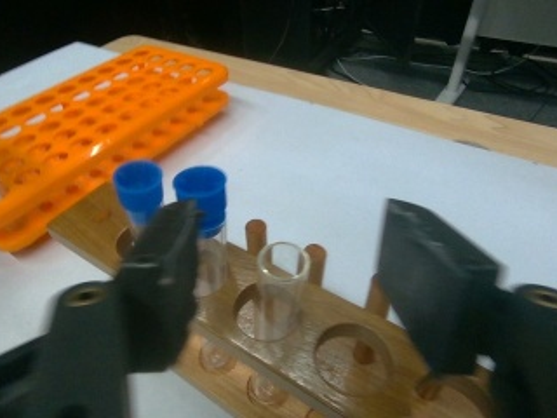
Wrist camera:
Prompt: Taking depth into account, what's the distance between the surface at 439,202 and the surface at 469,342? Round it. Tell me briefly.
Response: roughly 23cm

Prompt: The surface at 439,202 closer than 60cm to the lens? Reply YES or NO.
Response: YES

Prompt: What's the distance to the surface at 164,305 from the camera position? Round it. Answer in a sentence.
Response: It's about 7cm away.

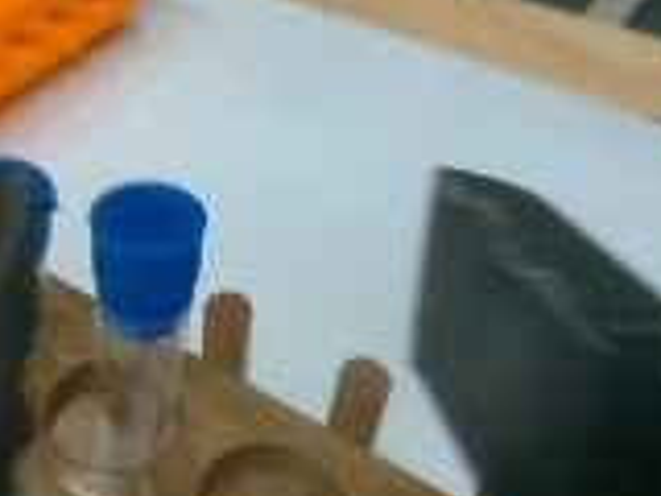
Prompt: Taking depth into account, what's the distance between the surface at 543,146 and the surface at 514,43? Round it. Tell me briefly.
Response: roughly 10cm

Prompt: The surface at 568,415 closer than 10cm to the lens? Reply YES or NO.
Response: YES

Prompt: What's the distance to the surface at 514,43 from the camera position? Round it. Answer in a sentence.
Response: It's about 44cm away.

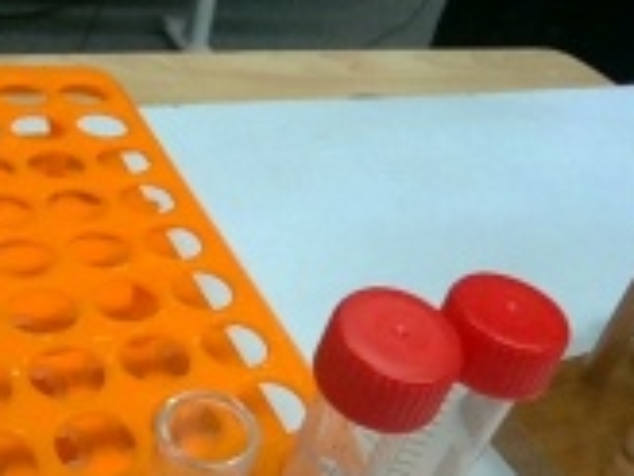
Prompt: Taking depth into account, what's the distance between the surface at 477,102 and the surface at 628,48? Round it. Tell me briefly.
Response: roughly 89cm

Prompt: The surface at 628,48 closer than 200cm to the lens? Reply YES or NO.
Response: YES

Prompt: What's the distance to the surface at 249,176 from the camera position? Round it. Answer in a sentence.
Response: It's about 38cm away.

